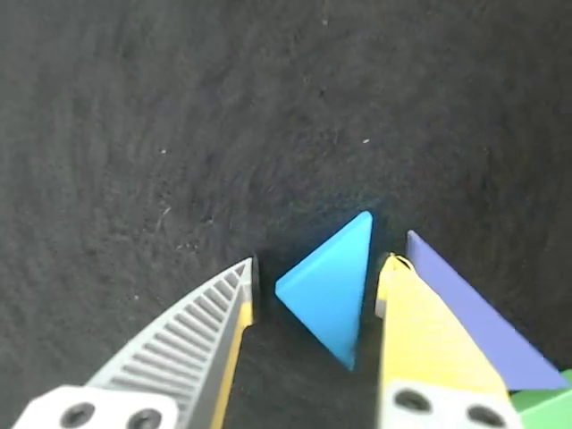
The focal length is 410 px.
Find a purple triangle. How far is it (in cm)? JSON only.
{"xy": [474, 324], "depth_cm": 10.3}
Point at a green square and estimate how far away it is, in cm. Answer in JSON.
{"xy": [547, 410], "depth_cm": 11.5}
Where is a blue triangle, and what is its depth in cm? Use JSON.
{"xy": [331, 286], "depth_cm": 10.8}
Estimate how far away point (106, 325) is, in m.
0.116
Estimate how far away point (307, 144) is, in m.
0.101
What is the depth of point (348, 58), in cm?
9.6
